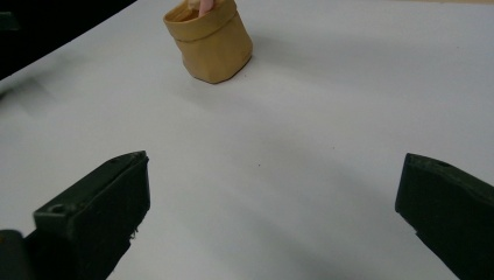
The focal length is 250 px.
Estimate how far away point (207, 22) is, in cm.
24.6
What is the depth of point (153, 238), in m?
0.191
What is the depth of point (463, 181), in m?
0.066
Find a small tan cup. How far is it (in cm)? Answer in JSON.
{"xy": [211, 37], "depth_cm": 25.6}
